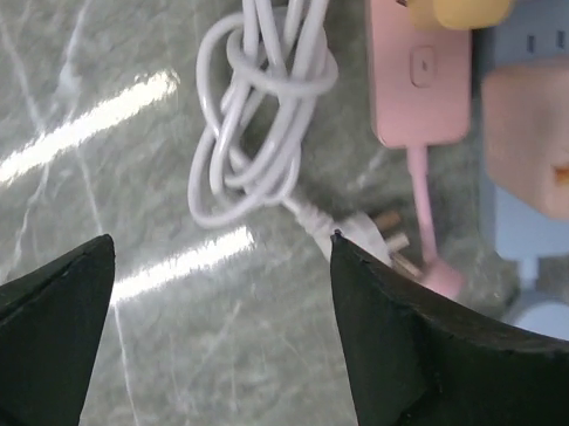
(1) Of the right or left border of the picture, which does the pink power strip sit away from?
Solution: left
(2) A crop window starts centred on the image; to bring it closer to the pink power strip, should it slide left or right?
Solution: right
